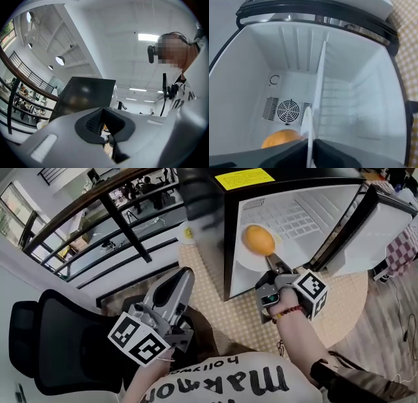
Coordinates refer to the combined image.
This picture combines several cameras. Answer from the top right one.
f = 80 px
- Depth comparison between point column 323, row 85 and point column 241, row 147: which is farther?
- point column 323, row 85
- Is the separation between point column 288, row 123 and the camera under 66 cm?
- yes
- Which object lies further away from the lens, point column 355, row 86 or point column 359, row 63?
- point column 355, row 86
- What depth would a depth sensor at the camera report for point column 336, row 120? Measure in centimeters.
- 29.5 cm
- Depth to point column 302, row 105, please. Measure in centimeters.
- 30.5 cm
